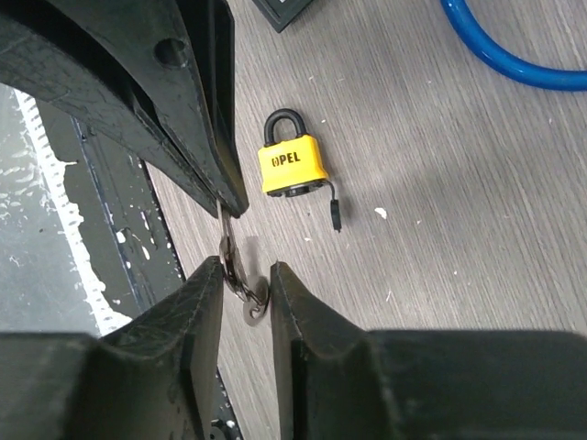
To be level with the padlock near (293, 166), the gripper must still advance 13.7 cm.
For the fingers to line up with the padlock near (293, 166), the hand should shift 3.1 cm to the right.
